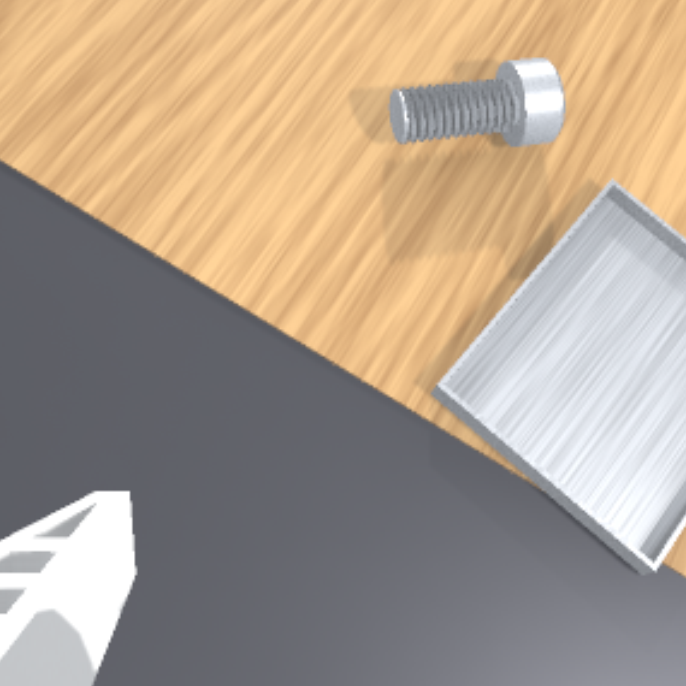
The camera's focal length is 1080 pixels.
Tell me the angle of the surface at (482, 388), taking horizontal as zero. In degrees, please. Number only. 0
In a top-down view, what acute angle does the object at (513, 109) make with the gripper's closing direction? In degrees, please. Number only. 15
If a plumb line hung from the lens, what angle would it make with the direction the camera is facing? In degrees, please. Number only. 20
